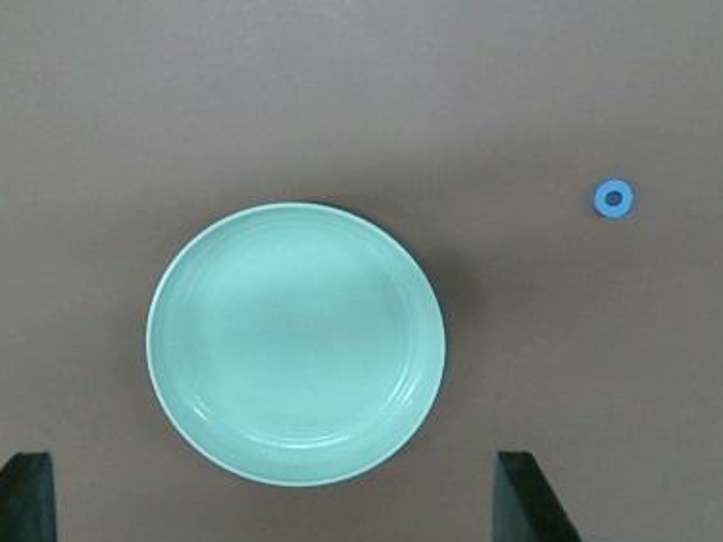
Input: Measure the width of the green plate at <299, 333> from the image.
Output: 7.7 in
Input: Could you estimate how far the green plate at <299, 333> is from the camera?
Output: 20.2 in
